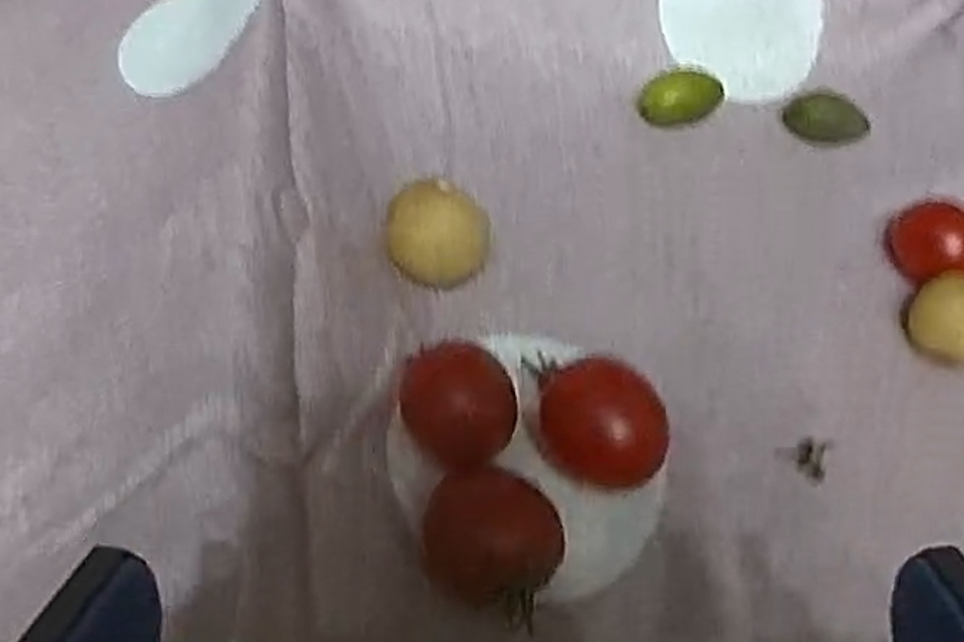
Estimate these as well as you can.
Jaw opening for the dark red tomato @ (597, 412), in millimeters? Tell me briefly. Answer: About 29 millimetres, judging by the image.
